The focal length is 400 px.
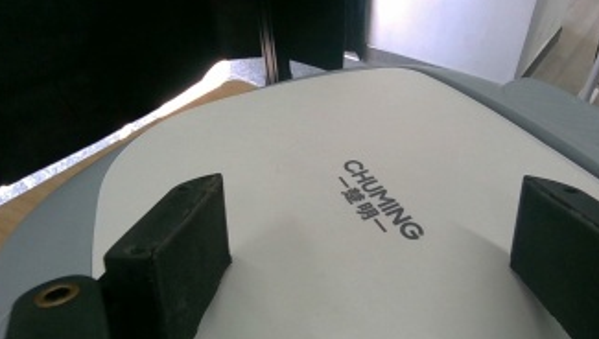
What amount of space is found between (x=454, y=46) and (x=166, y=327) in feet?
5.968

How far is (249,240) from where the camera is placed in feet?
0.360

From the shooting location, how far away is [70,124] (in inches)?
50.75

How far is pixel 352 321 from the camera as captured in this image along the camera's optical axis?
3.79 inches

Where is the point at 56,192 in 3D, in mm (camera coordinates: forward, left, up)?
(150, 86, -8)

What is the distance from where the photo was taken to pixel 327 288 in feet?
0.340

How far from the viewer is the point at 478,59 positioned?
1636 millimetres

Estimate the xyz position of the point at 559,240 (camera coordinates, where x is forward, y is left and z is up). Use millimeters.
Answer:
(74, -51, -14)

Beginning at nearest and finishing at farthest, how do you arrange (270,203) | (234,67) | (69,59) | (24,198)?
(270,203), (24,198), (69,59), (234,67)

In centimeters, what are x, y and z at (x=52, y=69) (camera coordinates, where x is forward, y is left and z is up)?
(119.1, 68.9, 28.1)

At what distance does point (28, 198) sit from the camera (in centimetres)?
52.7

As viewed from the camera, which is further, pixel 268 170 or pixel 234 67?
pixel 234 67

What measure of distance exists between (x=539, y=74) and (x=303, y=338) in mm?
2124

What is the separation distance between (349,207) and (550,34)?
2199 mm

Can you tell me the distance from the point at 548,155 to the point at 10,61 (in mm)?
1318

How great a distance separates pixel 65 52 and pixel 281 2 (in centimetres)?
72.8

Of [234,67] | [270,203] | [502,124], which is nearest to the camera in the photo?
[270,203]

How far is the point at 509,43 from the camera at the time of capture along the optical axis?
4.994ft

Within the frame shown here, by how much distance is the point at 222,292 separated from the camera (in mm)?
90

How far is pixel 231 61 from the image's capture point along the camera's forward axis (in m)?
1.696

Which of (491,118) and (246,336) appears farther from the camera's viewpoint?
(491,118)

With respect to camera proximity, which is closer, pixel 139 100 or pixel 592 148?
pixel 592 148

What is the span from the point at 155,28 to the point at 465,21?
45.82 inches
